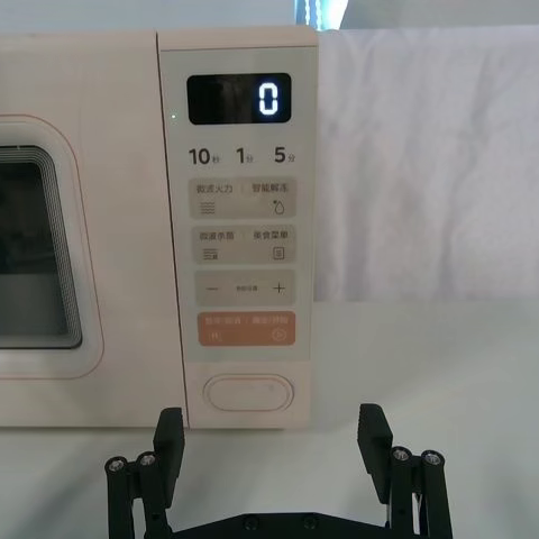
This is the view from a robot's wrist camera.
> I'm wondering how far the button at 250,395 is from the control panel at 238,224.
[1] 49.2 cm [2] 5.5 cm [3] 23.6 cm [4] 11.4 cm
[4]
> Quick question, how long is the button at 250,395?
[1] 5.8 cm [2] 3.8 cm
[1]
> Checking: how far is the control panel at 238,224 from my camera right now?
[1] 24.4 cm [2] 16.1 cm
[1]
